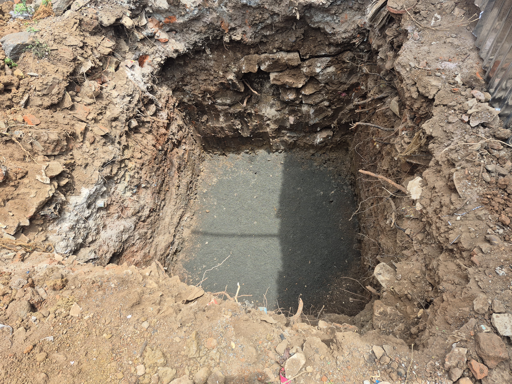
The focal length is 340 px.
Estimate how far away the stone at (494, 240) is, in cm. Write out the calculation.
Edges: (487, 234), (497, 245)
Real size ≈ 6.9 cm
Size in pixels = √((497 - 487)² + (245 - 234)²) = 15 px
Depth = focal length × real size / size in pixels = 340 × 6.9 / 15 = 156.4 cm
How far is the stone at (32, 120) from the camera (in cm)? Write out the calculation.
Edges: (25, 114), (37, 125)
Real size ≈ 8.6 cm
Size in pixels = √((37 - 25)² + (125 - 114)²) = 16 px
Depth = focal length × real size / size in pixels = 340 × 8.6 / 16 = 182.8 cm
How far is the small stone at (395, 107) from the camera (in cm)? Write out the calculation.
Edges: (396, 96), (398, 116)
Real size ≈ 12.5 cm
Size in pixels = √((398 - 396)² + (116 - 96)²) = 20 px
Depth = focal length × real size / size in pixels = 340 × 12.5 / 20 = 212.5 cm
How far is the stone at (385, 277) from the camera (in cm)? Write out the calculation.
Edges: (376, 265), (393, 282)
Real size ≈ 13.5 cm
Size in pixels = √((393 - 376)² + (282 - 265)²) = 24 px
Depth = focal length × real size / size in pixels = 340 × 13.5 / 24 = 191.2 cm
